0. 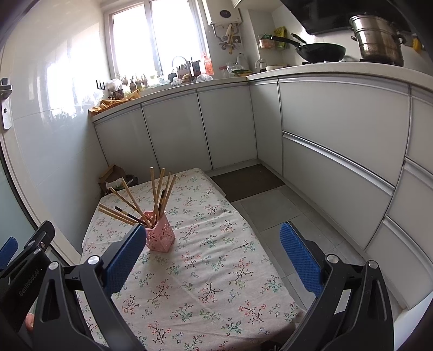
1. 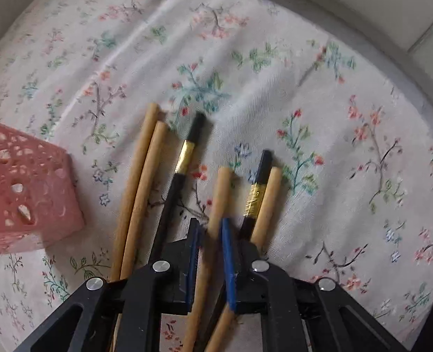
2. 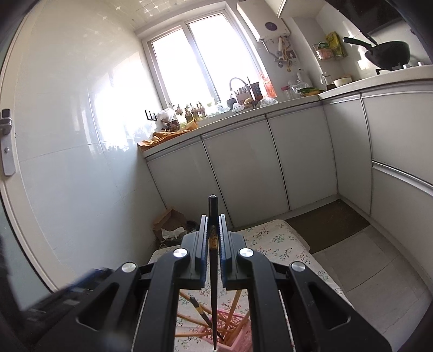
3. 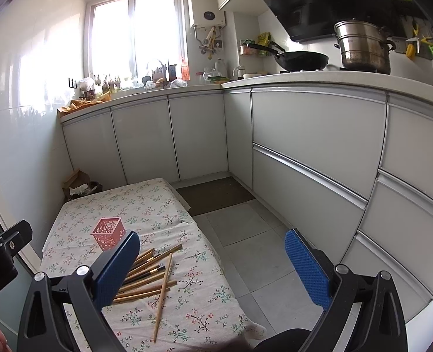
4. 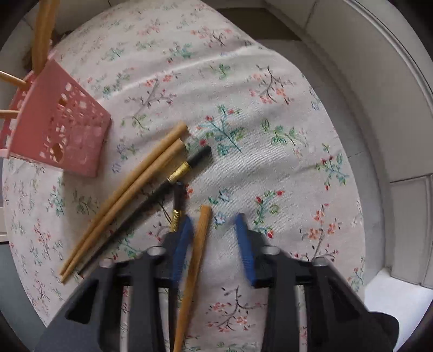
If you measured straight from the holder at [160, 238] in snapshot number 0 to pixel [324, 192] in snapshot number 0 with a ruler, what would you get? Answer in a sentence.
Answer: The distance separating the holder at [160, 238] in snapshot number 0 and pixel [324, 192] in snapshot number 0 is roughly 29.2 inches.
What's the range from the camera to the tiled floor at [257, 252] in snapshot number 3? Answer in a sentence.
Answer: The distance between the lens and the tiled floor at [257, 252] in snapshot number 3 is 31.4 inches.
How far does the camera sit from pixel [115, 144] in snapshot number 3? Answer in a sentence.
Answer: From where the picture was taken, pixel [115, 144] in snapshot number 3 is about 42.7 inches away.
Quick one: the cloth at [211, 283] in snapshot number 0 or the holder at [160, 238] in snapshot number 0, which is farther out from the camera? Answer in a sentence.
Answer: Measured from the camera, the farther of the holder at [160, 238] in snapshot number 0 and the cloth at [211, 283] in snapshot number 0 is the holder.
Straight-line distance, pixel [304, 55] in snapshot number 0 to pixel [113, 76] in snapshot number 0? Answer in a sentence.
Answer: The vector from pixel [304, 55] in snapshot number 0 to pixel [113, 76] in snapshot number 0 has a length of 70.3 inches.
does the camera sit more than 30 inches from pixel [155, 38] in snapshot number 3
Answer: yep
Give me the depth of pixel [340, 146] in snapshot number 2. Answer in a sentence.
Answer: The image puts pixel [340, 146] in snapshot number 2 at a depth of 30.6 inches.
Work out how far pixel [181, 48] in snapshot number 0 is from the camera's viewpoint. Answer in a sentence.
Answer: Seen from the camera, pixel [181, 48] in snapshot number 0 lies at a depth of 53.7 inches.
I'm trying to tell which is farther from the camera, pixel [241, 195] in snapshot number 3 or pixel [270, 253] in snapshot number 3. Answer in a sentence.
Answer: Of pixel [241, 195] in snapshot number 3 and pixel [270, 253] in snapshot number 3, the more distant from the viewpoint is pixel [241, 195] in snapshot number 3.
